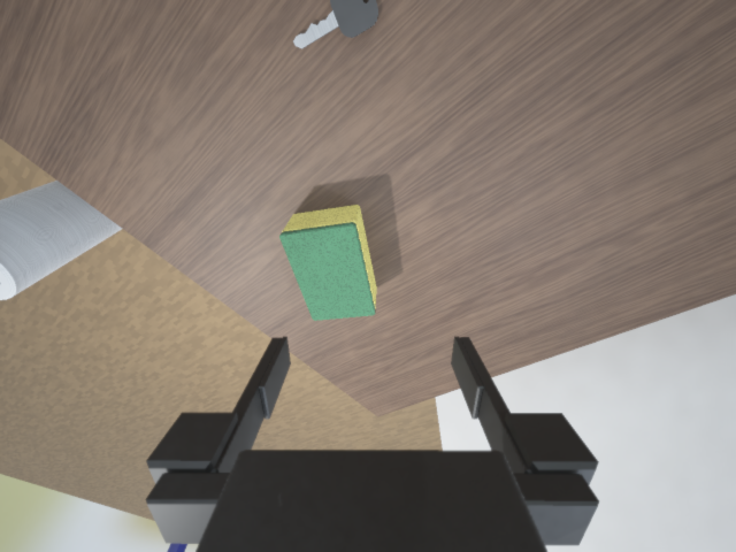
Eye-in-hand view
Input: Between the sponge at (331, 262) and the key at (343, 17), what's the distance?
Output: Approx. 0.162 m.
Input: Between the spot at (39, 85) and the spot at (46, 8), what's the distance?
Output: Approx. 0.054 m.
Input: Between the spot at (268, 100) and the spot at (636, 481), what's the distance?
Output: Approx. 0.647 m.
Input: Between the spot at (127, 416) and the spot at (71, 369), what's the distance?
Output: Approx. 0.496 m.
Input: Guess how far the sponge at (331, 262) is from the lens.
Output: Approx. 0.242 m.
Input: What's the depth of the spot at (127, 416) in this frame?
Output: Approx. 1.870 m.
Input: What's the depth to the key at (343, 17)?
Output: Approx. 0.179 m.
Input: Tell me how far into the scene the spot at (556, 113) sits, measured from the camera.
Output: Approx. 0.205 m.
